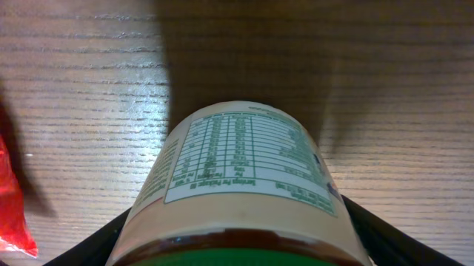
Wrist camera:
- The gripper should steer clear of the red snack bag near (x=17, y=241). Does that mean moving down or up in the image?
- up
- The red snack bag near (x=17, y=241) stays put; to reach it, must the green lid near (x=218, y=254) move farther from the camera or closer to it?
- farther
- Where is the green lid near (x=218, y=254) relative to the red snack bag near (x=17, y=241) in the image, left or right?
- right
